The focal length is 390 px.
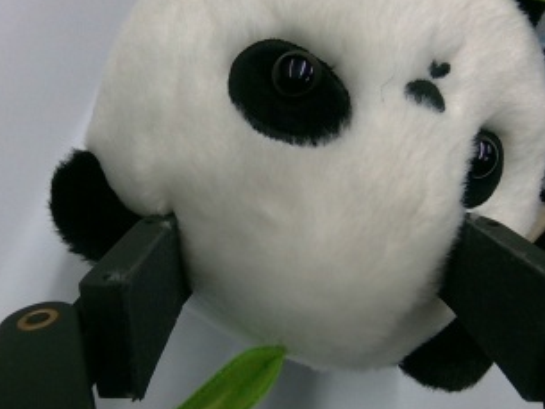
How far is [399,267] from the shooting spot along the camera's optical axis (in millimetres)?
80

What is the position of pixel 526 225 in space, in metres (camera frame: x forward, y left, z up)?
(0.097, -0.065, -0.006)

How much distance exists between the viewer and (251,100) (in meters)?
0.08

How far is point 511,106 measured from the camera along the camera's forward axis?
84mm

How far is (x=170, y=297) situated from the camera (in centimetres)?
8.2

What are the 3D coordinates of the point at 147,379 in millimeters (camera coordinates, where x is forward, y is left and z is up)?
(70, 22, -32)

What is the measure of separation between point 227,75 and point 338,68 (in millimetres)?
22

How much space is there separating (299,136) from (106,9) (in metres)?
0.20

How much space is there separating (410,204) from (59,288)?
141 mm

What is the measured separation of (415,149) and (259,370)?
6.1 cm

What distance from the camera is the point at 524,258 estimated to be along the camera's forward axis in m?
0.07

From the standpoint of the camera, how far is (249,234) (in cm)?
8.0

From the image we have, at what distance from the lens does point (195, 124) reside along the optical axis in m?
0.08

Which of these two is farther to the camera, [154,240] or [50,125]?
[50,125]

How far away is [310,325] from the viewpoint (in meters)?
0.08

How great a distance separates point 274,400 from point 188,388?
3.3cm

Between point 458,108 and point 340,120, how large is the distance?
0.03 m

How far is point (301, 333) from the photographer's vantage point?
8.5 cm

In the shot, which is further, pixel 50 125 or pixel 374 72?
pixel 50 125

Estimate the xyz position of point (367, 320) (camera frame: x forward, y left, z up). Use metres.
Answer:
(0.083, -0.020, -0.025)
